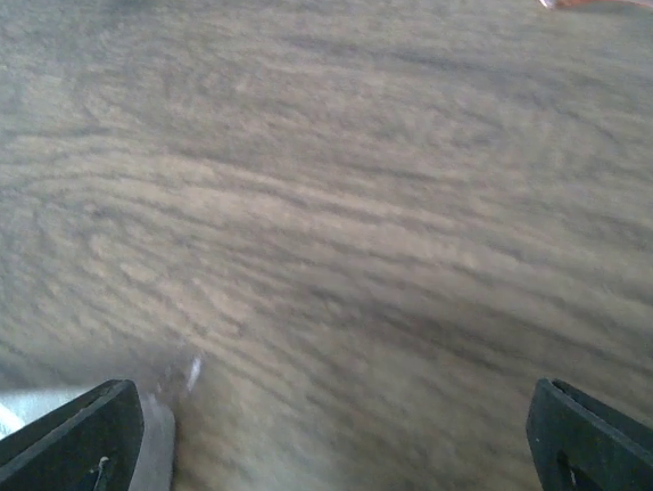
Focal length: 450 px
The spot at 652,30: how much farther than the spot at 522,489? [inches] 1.3 in more distance.
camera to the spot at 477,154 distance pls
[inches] 5.8 in.
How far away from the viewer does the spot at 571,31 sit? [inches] It's about 6.0 in away.
